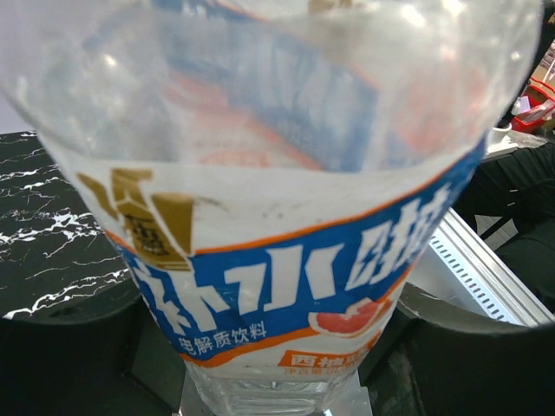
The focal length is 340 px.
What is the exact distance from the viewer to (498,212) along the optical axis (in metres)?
0.965

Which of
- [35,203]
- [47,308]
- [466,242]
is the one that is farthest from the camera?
[466,242]

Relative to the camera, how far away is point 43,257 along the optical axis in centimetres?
50.1

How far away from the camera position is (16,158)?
2.001 ft

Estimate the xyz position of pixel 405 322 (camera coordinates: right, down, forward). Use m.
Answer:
(0.030, 0.027, 0.080)

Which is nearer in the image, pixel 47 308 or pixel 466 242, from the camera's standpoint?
pixel 47 308

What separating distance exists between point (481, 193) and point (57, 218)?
1.033m

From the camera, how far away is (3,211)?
536 millimetres

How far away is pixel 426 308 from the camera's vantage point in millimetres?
83

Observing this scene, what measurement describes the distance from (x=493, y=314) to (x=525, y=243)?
0.287 m

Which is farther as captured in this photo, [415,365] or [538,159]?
[538,159]

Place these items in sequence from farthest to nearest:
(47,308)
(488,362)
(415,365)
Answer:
(47,308) > (415,365) > (488,362)

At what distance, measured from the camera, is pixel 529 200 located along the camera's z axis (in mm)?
898

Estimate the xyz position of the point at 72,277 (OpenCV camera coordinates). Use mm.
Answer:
(-302, 97, 490)

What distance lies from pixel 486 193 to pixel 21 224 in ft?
3.573

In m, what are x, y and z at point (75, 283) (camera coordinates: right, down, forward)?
(-0.294, 0.105, 0.485)

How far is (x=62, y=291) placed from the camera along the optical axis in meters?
0.474

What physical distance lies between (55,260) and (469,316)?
1.871 feet

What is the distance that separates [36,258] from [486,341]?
1.954 ft

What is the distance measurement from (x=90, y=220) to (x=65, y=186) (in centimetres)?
9.4

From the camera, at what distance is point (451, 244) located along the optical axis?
2.208ft

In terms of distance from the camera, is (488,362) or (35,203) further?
(35,203)

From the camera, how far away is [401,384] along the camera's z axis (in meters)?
0.085
